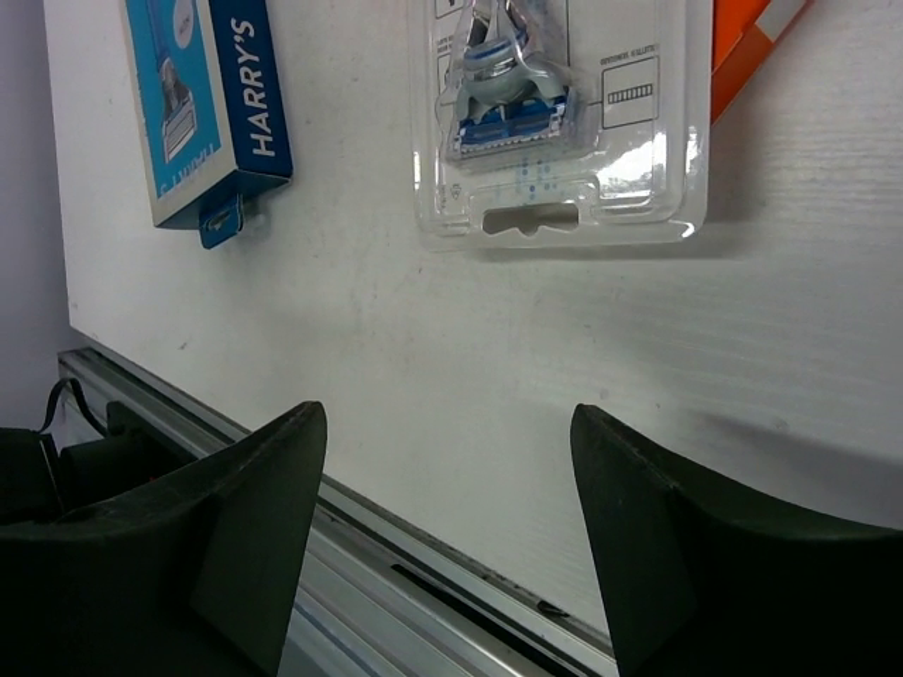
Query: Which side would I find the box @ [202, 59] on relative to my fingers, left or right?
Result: Left, I think.
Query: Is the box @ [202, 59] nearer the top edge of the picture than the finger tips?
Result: Yes.
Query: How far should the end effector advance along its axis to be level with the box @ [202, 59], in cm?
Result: The box @ [202, 59] is 21.5 cm ahead.
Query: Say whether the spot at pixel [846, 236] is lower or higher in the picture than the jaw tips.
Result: In the picture, the spot at pixel [846, 236] appears higher than the jaw tips.
